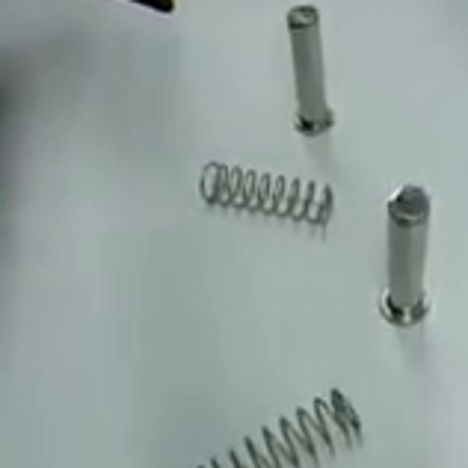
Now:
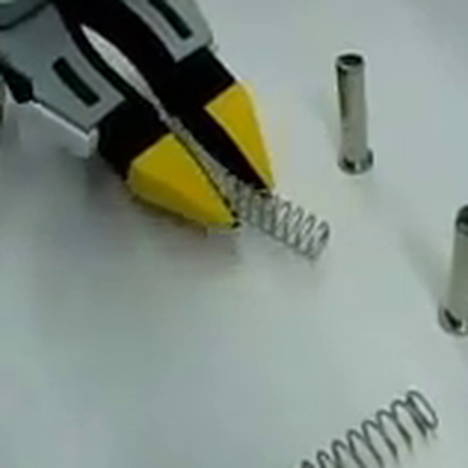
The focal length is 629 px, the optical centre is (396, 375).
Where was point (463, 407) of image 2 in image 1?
[396, 407]
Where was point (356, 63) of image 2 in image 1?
[312, 16]
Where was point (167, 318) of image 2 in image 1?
[99, 289]
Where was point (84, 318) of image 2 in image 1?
[19, 284]
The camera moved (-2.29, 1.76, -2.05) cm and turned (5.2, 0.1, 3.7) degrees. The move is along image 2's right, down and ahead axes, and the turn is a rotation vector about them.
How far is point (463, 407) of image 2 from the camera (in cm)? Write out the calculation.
Match in image 1: (396, 407)
Lens distortion: small
With the camera's turn undone = (396, 407) rotated by (-5.2, -0.1, -3.7) degrees = (399, 465)
Shift in x = 399 − 463 = -64 px
Pixels from centre = 399 − 396 = 3 px
Depth = (focal length × move right − pixels from centre × move ahead) ÷ shift = (629 × (-2.29) − 3 × (-2.05)) ÷ (-64) = (-1440.41 − (-6.15)) ÷ (-64) = -1434.26 ÷ (-64) = 22.4 cm
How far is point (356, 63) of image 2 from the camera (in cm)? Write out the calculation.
Match in image 1: (312, 16)
Lens distortion: too large to triangulate
Depth ≈ 23.7 cm
